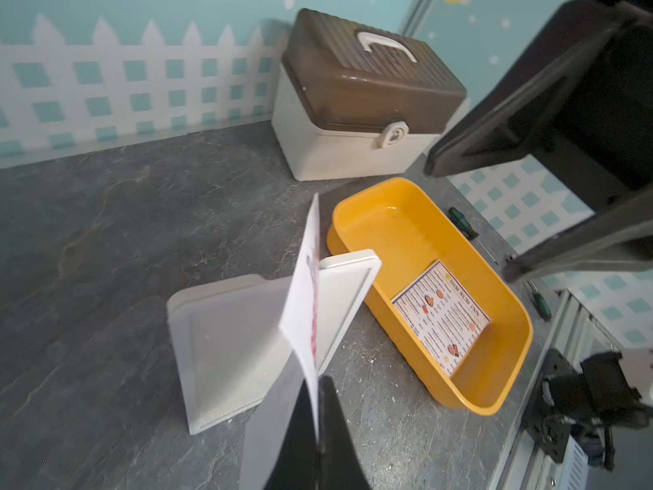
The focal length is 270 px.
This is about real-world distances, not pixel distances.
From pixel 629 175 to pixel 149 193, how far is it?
502 millimetres

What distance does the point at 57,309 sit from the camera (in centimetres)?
30.0

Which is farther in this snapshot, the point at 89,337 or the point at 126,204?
the point at 126,204

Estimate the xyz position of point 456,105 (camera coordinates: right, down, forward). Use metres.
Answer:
(0.254, -0.257, 0.542)

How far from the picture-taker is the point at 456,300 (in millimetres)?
541

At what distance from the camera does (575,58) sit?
0.354 feet

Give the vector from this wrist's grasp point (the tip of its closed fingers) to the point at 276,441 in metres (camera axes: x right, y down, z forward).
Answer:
(-0.032, 0.081, 0.097)

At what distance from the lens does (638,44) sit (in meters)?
0.11

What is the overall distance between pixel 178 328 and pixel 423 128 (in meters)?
0.55

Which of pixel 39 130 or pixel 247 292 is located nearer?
pixel 247 292

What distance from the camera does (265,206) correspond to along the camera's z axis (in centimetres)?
48.7

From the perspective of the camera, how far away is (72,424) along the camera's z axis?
263 mm

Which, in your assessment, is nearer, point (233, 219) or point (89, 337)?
point (89, 337)

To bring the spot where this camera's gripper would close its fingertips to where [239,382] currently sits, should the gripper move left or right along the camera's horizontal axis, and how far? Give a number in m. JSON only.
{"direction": "left", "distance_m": 0.080}

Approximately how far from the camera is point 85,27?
1.096 feet

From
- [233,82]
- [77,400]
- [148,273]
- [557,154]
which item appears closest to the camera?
[557,154]

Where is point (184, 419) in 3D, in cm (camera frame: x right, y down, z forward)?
(-15.7, 18.0, 29.9)

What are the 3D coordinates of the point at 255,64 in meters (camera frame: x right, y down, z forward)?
(-0.144, -0.340, 0.536)

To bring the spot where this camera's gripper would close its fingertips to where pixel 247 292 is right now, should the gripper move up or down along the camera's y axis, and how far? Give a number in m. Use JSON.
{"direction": "up", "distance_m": 0.020}

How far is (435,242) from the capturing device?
1.904 ft

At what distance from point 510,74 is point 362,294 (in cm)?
19.2

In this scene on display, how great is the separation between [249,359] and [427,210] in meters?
0.46

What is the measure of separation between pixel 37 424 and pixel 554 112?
46.1cm

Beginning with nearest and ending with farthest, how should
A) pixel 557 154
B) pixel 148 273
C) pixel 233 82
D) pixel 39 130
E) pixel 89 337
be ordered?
pixel 557 154
pixel 89 337
pixel 148 273
pixel 39 130
pixel 233 82

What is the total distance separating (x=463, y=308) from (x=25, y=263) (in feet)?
2.18

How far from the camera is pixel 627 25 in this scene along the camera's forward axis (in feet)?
0.34

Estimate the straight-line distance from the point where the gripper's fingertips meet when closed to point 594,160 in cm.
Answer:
16.3
